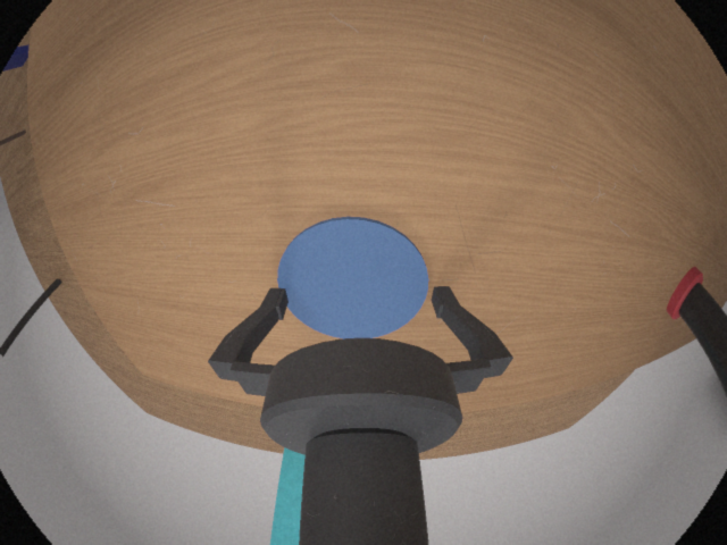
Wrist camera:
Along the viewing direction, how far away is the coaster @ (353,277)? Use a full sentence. Seen from the camera, the coaster @ (353,277) lies at a depth of 15.8 centimetres.
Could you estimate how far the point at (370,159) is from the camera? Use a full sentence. The camera sees the point at (370,159) at a depth of 12.0 centimetres.
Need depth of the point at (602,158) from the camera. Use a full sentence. The point at (602,158) appears at a camera distance of 10.4 centimetres.
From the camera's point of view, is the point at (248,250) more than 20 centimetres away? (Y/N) N
